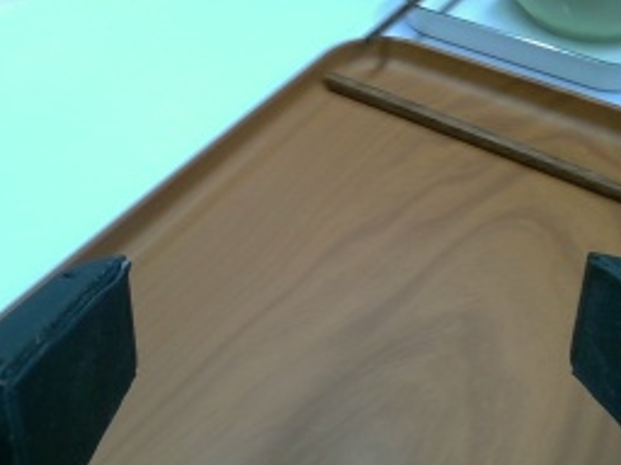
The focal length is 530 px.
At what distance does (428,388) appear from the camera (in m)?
0.17

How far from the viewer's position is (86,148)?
25.3cm

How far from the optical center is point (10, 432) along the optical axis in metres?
0.06

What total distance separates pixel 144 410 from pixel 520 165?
17.7 cm

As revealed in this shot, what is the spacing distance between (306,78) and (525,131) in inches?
4.16

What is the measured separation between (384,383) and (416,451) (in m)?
0.02

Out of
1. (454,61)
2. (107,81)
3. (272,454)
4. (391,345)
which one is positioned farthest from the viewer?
(107,81)

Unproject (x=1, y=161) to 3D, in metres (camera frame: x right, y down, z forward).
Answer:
(-0.149, -0.035, 0.250)

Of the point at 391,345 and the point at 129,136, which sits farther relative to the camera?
the point at 129,136

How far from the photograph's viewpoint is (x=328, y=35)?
1.009ft

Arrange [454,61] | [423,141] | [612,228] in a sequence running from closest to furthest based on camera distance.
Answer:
[612,228], [423,141], [454,61]

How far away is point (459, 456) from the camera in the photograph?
151 mm

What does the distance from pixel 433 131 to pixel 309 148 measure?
0.188 feet

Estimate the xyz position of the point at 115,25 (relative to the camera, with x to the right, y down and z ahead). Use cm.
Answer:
(-12.2, -12.9, 32.7)

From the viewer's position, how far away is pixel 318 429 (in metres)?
0.16

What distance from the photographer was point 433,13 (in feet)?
0.94

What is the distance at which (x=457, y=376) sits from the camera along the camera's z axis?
16.7cm

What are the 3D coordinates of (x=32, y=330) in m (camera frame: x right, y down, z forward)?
(-0.037, 0.013, 0.069)

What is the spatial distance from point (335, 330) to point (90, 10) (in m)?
0.28

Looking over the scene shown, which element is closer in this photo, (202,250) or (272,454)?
(272,454)

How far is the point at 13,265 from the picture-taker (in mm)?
208

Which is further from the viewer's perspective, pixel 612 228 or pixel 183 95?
pixel 183 95

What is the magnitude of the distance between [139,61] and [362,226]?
0.577 feet
